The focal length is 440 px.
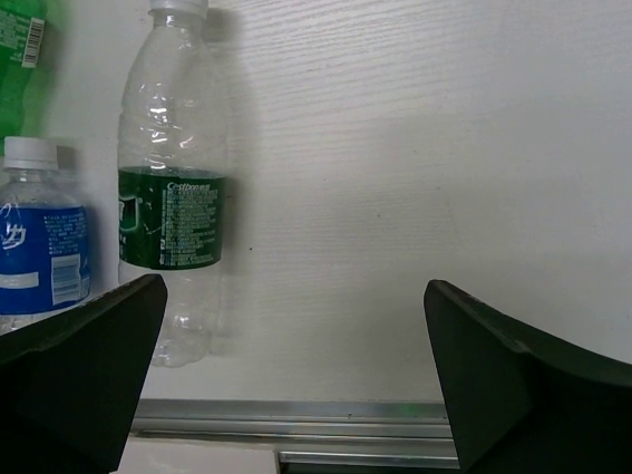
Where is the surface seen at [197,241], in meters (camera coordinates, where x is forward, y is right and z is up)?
(0.256, -0.069, -0.003)

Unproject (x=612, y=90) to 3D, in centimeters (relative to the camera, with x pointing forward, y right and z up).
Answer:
(24.6, 16.8, 8.3)

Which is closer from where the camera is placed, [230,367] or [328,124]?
[328,124]

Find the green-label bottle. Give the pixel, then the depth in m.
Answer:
(173,191), 0.242 m

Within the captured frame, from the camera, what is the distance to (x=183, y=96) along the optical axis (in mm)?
252

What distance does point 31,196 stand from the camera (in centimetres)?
27.9

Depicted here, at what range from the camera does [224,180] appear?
0.889ft

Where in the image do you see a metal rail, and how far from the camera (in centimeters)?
(290, 418), 33.1 centimeters

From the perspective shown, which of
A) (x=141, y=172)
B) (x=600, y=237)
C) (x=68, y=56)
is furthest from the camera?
(x=68, y=56)

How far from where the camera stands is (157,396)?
0.345 meters

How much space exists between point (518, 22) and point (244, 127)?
174 mm

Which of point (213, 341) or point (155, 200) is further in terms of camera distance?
point (213, 341)

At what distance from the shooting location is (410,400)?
30.8 cm

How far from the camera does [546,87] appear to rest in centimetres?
25.1

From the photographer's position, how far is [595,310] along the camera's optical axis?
0.272 m

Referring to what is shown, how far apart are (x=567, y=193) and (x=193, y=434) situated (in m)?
0.325

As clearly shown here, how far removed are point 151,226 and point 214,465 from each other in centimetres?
21.3

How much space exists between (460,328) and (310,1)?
0.748 ft

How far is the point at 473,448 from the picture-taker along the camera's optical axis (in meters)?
0.106
